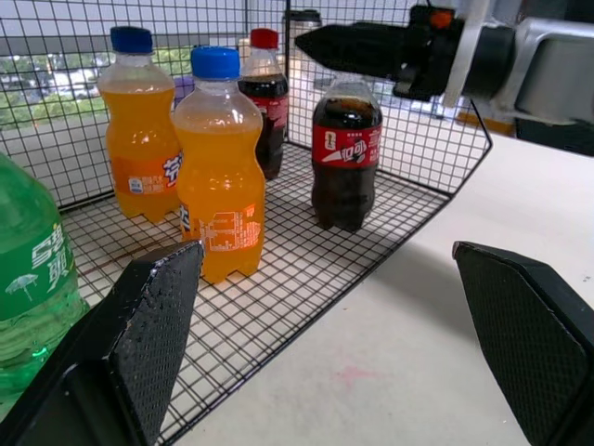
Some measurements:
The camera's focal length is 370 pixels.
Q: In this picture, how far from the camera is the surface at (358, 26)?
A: 23.7 centimeters
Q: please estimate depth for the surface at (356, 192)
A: 32.3 centimeters
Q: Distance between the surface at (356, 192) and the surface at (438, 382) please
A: 16.5 centimeters
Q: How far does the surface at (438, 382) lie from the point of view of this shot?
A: 21.5 centimeters
